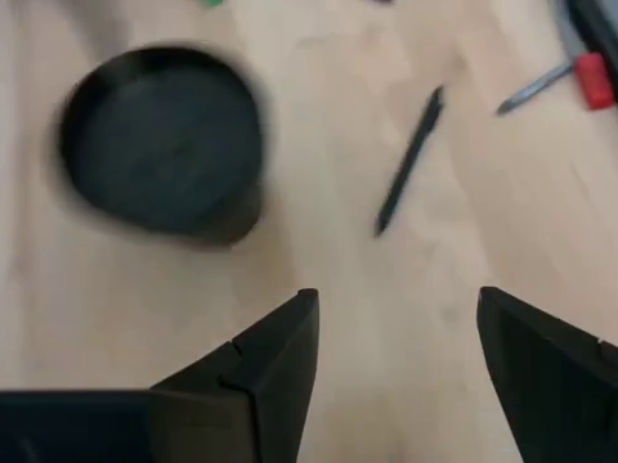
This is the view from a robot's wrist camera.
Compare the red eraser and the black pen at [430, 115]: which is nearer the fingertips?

black pen

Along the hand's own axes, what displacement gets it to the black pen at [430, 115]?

4.9 cm to the right, 2.7 cm up, 25.9 cm forward

